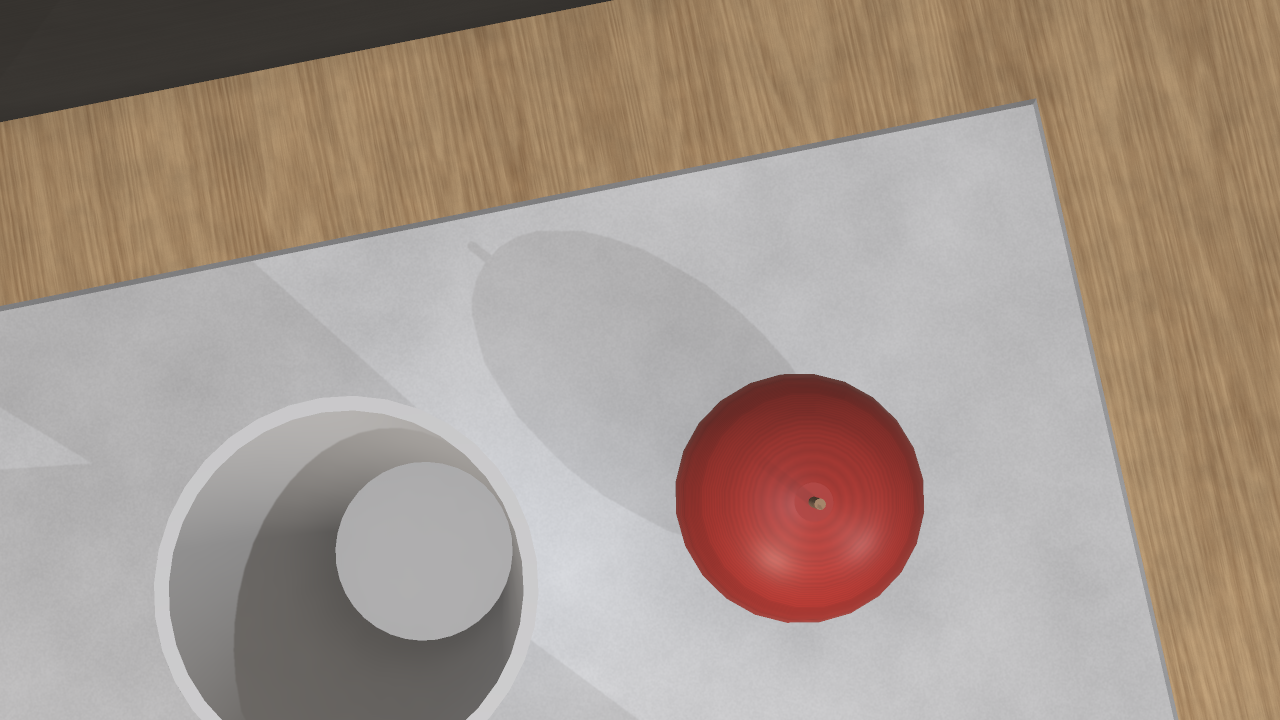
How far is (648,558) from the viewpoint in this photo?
33.7 centimetres

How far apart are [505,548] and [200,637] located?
96mm

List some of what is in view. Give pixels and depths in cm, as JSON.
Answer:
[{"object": "cup", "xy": [346, 571], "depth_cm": 33.3}]

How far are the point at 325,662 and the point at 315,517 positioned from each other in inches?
1.53

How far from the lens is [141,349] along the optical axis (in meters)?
0.34

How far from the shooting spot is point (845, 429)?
287 millimetres

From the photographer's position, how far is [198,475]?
0.25m

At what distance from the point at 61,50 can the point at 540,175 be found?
1.414 feet

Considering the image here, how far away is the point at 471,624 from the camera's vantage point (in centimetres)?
33.2

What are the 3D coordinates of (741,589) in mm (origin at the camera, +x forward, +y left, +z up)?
(292, -24, -55)

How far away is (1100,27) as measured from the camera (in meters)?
1.19

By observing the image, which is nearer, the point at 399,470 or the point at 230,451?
the point at 230,451

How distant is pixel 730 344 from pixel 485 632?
0.10 m

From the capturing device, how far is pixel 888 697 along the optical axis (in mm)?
334

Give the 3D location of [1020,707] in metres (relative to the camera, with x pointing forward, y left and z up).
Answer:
(0.334, -0.104, -0.095)

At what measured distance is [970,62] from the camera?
1.19m

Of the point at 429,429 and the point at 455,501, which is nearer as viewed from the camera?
the point at 429,429

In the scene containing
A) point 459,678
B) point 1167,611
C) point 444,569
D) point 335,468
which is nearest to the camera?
point 459,678
